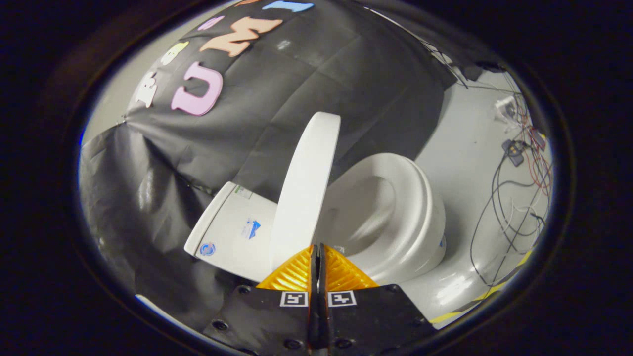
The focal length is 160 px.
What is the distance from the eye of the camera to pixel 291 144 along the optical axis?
661 millimetres

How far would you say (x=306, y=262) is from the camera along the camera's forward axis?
0.11 m

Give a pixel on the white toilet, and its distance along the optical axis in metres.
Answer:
(395, 217), 0.209 metres

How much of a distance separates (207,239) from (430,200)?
1.630 feet

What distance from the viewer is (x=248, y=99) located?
0.54 m

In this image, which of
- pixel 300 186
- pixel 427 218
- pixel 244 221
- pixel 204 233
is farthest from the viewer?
pixel 244 221

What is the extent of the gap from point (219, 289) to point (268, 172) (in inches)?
24.45

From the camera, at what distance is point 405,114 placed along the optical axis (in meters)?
0.59

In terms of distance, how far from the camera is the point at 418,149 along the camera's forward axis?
685 mm

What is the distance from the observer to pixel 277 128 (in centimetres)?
62.1

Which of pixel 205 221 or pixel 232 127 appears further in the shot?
pixel 232 127

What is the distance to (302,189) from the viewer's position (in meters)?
0.14

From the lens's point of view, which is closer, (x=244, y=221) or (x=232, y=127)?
(x=244, y=221)

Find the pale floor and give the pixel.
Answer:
[465,148]

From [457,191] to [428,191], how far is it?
1.316 ft

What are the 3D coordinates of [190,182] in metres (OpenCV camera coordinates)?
(-0.722, -0.015, 0.694)

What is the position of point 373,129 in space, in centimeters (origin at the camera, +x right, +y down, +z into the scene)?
(23.0, -27.0, 63.5)

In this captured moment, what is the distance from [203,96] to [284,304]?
87.9 cm

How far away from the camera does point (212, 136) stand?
614 millimetres
